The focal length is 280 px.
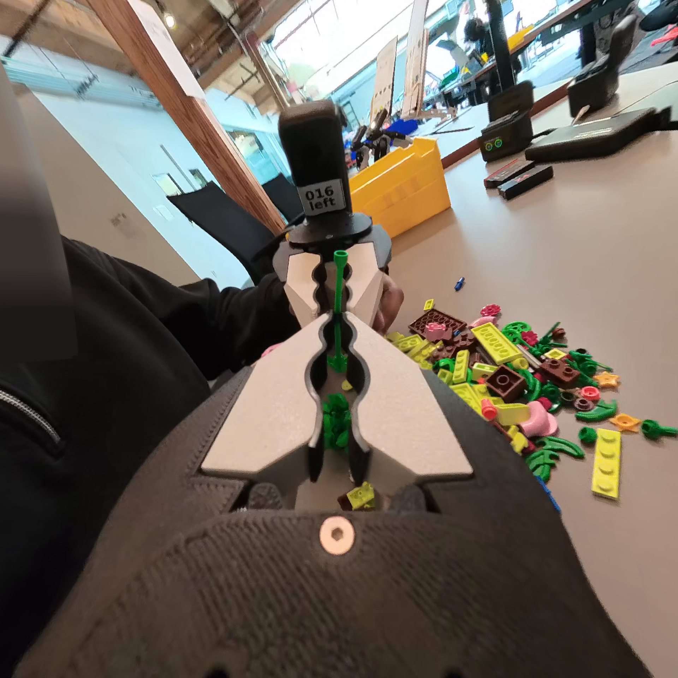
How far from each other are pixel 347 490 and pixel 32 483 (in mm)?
211

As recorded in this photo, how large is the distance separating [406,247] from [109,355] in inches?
15.78

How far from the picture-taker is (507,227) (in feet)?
1.09

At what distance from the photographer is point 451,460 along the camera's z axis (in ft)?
0.22

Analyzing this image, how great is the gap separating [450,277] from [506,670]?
31.7 cm

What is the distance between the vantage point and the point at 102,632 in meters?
0.04

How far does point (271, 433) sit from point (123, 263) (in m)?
0.39

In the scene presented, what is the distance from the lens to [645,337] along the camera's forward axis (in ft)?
0.53

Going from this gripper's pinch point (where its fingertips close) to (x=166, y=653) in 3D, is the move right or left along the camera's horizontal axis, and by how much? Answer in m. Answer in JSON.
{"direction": "left", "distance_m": 0.023}

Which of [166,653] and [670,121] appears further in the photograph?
[670,121]

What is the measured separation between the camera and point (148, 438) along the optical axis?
25.4 centimetres

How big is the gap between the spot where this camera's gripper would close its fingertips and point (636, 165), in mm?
371

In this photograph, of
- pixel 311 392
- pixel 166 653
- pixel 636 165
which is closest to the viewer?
pixel 166 653

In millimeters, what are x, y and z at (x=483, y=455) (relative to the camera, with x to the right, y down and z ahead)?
(35, 28, 68)

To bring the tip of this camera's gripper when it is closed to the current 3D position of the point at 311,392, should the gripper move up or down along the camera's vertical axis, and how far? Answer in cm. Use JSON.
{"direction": "down", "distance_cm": 3.0}

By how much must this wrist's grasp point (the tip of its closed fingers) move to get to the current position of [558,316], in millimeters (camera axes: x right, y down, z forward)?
(157, -2, 51)

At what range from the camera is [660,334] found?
159 millimetres

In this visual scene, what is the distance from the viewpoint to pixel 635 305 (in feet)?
0.59

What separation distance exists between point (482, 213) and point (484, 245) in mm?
100

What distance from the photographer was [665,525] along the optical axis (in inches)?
4.26

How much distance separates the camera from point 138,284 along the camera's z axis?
0.34 meters

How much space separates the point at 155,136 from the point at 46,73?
4.765ft

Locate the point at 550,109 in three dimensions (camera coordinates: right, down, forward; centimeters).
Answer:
(44.5, -48.2, 59.8)

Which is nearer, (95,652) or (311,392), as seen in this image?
(95,652)

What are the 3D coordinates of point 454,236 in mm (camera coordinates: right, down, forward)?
(158, -141, 390)

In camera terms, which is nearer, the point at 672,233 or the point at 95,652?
the point at 95,652

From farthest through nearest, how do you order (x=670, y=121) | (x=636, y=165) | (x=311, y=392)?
(x=670, y=121)
(x=636, y=165)
(x=311, y=392)
